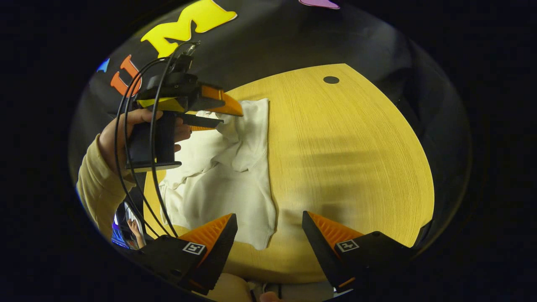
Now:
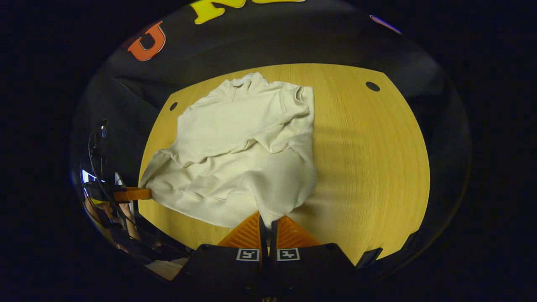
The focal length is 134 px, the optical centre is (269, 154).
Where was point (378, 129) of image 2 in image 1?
[340, 120]
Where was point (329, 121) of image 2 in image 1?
[283, 126]
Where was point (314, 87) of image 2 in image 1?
[269, 97]
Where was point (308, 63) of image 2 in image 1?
[267, 76]
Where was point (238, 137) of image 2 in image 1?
[208, 157]
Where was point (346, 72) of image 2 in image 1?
[303, 74]
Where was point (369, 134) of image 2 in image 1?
[329, 127]
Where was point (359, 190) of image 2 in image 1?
[326, 189]
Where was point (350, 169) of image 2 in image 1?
[310, 168]
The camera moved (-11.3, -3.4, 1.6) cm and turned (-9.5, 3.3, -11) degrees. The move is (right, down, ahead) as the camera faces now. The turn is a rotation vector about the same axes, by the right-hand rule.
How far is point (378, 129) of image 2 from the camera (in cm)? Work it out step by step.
In image 1: (340, 120)
Lens distortion: too large to triangulate
Depth by eye ~ 26.7 cm
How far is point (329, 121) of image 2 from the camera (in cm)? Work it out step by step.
In image 1: (283, 126)
Lens distortion: too large to triangulate
Depth by eye ~ 30.6 cm
